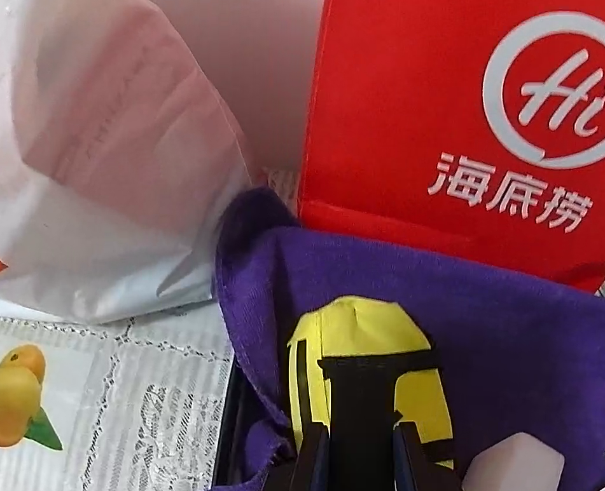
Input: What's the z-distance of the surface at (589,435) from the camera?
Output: 17.6 centimeters
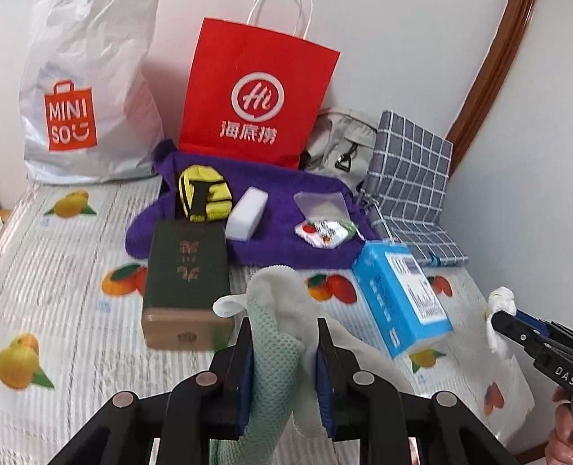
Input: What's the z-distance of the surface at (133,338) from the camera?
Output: 22.6 centimeters
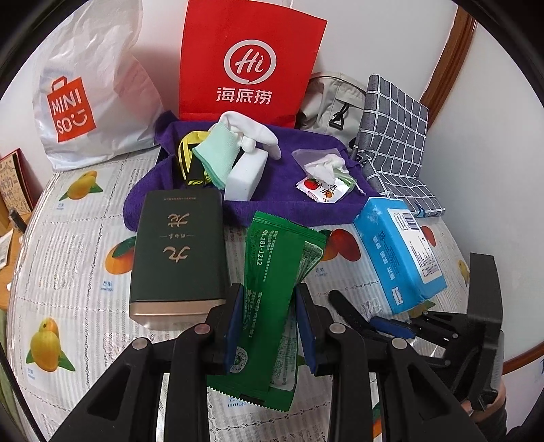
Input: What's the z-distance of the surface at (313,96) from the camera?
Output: 36.1 centimeters
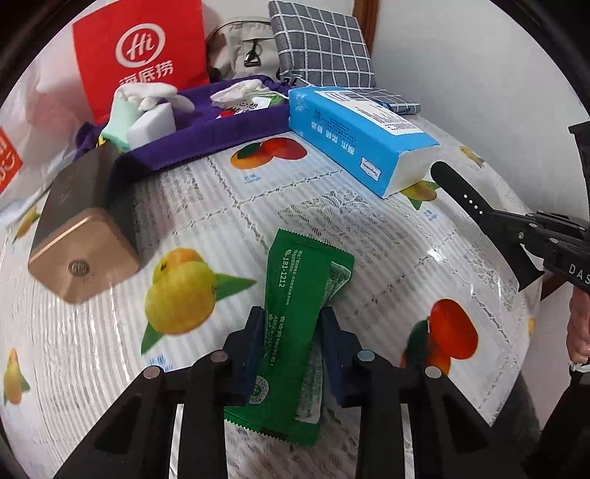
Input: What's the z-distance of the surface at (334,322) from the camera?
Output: 10.4 centimeters
